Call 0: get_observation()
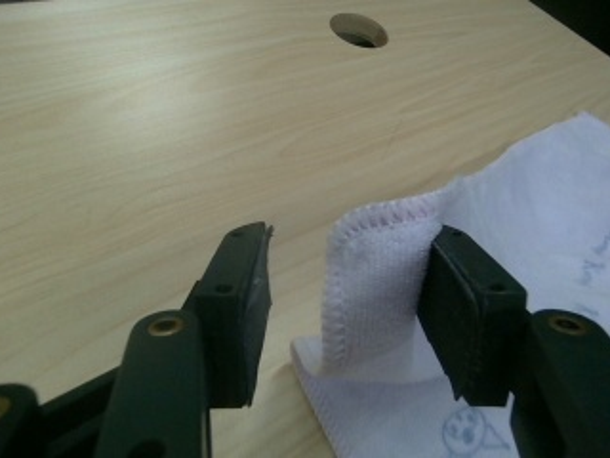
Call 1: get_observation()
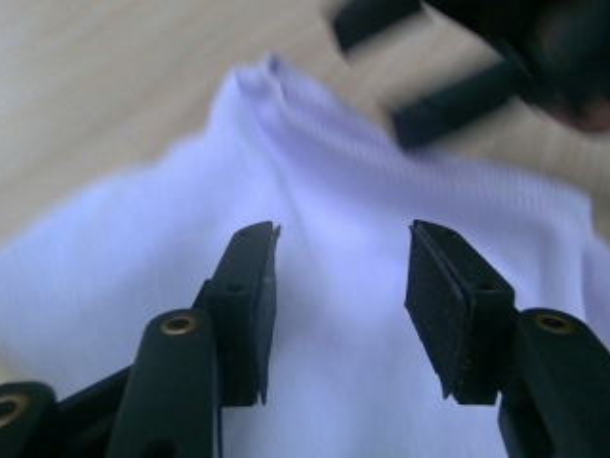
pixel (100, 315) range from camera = 158 mm
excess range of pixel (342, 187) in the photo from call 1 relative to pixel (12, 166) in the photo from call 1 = 45 mm
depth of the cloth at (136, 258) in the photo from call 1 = 173 mm
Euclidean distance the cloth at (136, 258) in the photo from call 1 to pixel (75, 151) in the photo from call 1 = 67 mm
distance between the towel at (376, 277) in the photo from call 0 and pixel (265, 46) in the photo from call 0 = 248 mm
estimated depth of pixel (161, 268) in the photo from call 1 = 175 mm
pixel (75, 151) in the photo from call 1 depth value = 196 mm
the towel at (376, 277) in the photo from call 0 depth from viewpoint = 96 mm
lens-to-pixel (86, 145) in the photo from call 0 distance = 211 mm
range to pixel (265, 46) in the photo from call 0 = 294 mm
